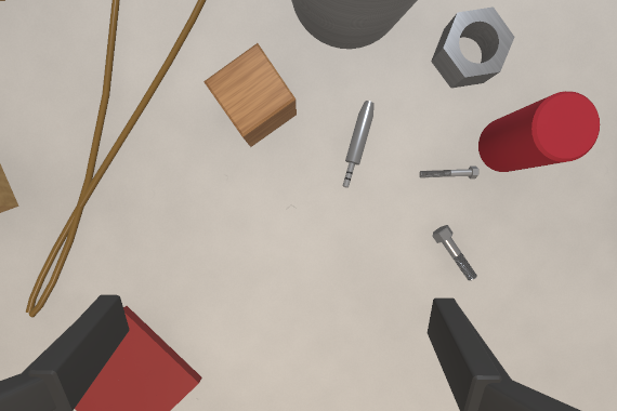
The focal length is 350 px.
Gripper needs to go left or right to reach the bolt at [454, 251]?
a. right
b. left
a. right
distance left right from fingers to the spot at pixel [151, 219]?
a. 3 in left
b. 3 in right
a. 3 in left
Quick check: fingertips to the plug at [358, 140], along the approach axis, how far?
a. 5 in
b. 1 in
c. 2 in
a. 5 in
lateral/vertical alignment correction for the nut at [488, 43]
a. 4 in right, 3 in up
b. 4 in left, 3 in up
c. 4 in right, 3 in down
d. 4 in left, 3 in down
a. 4 in right, 3 in up
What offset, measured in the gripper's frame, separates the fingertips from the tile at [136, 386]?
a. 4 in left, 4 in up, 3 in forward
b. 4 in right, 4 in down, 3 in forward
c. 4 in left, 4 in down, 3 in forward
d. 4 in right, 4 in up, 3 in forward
c. 4 in left, 4 in down, 3 in forward
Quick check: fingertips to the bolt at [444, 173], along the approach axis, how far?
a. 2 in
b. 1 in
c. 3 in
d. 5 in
d. 5 in
